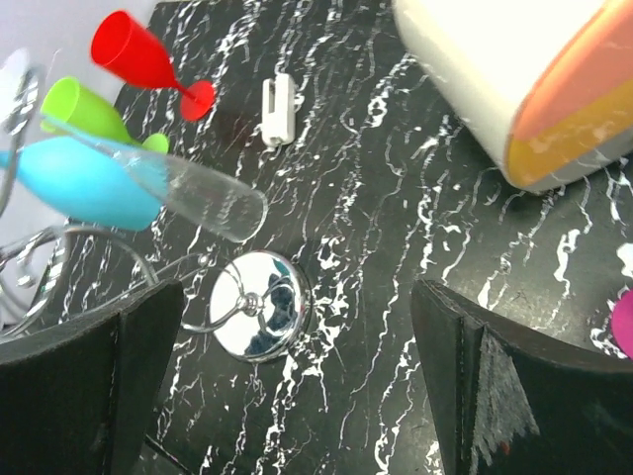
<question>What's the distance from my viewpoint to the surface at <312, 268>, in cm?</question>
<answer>Its depth is about 48.7 centimeters.</answer>
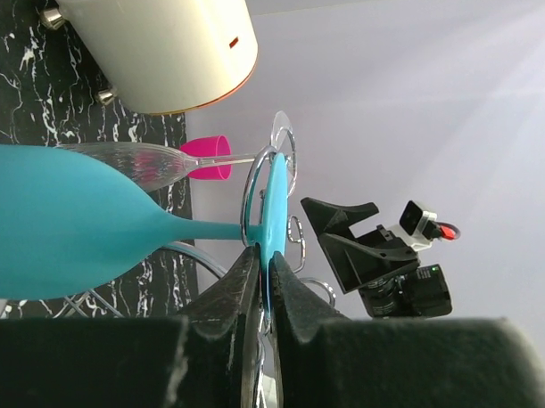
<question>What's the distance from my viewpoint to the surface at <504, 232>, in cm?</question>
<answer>Its depth is about 77.5 centimeters.</answer>
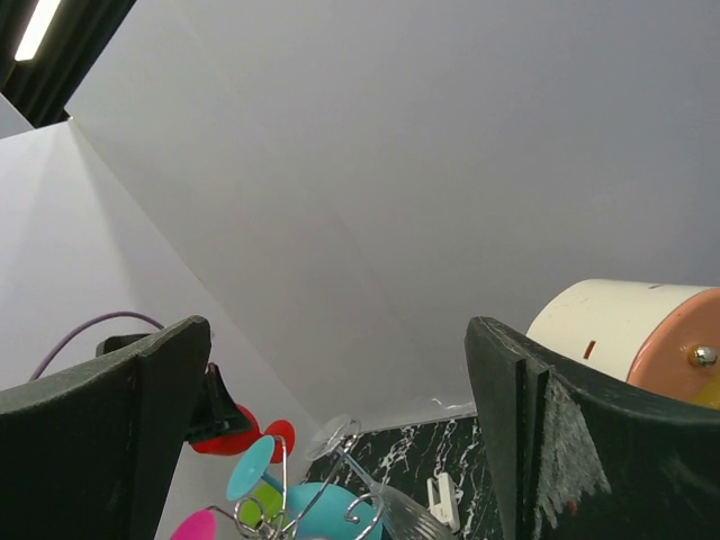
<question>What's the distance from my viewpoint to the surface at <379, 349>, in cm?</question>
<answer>Its depth is about 93.4 centimeters.</answer>
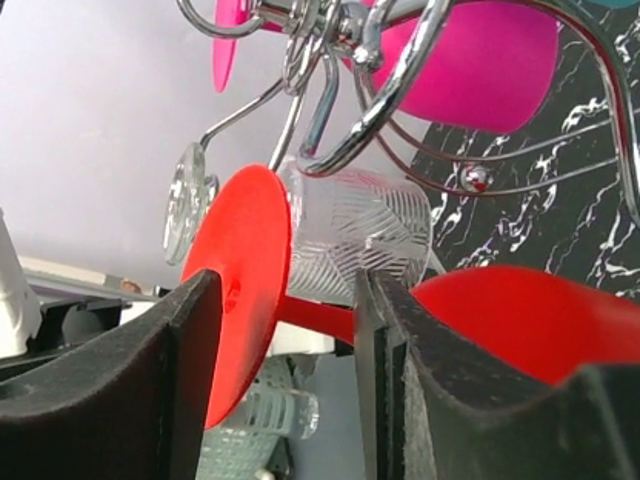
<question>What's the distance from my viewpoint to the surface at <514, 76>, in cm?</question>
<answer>Its depth is about 31.6 centimeters.</answer>
